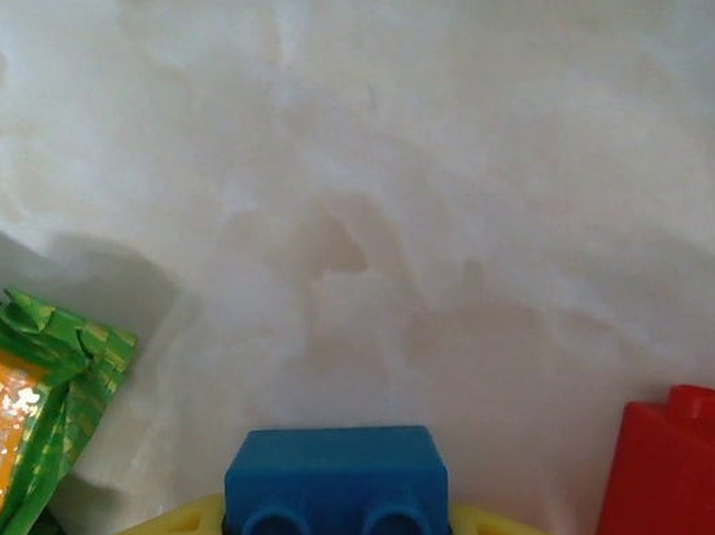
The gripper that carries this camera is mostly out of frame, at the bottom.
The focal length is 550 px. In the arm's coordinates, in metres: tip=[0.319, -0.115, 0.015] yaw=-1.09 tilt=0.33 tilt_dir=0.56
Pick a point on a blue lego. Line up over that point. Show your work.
Blue lego: pixel (337, 527)
Spot straight below the gripper: (343, 530)
Gap right in the image ≈ -0.001 m
Gap up in the image ≈ 0.009 m
Image right, in the arm's axes = (cos(yaw), sin(yaw)) = (cos(-1.09), sin(-1.09)) = (0.462, -0.887)
Image up, in the arm's axes = (-sin(yaw), cos(yaw)) = (0.887, 0.462)
Move = gap right × image right + gap up × image up = -0.001 × (0.462, -0.887) + 0.009 × (0.887, 0.462) = (0.008, 0.005) m
Target = tip + move = (0.319, -0.115) + (0.008, 0.005) = (0.327, -0.110) m
Distance to move = √(0.008² + 0.005²) = 0.009 m
Lined up to begin with (within 0.02 m)? 0.009 < 0.02, so yes
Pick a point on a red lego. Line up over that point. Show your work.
Red lego: pixel (700, 501)
Spot straight below the gripper: (343, 530)
Gap right in the image ≈ 0.047 m
Gap up in the image ≈ 0.015 m
Image right, in the arm's axes = (cos(yaw), sin(yaw)) = (cos(-1.09), sin(-1.09)) = (0.462, -0.887)
Image up, in the arm's axes = (-sin(yaw), cos(yaw)) = (0.887, 0.462)
Move = gap right × image right + gap up × image up = 0.047 × (0.462, -0.887) + 0.015 × (0.887, 0.462) = (0.035, -0.035) m
Target = tip + move = (0.319, -0.115) + (0.035, -0.035) = (0.354, -0.150) m
Distance to move = √(0.035² + (-0.035)²) = 0.049 m
Lined up to begin with (within 0.02 m)? 0.049 ≥ 0.02, so no
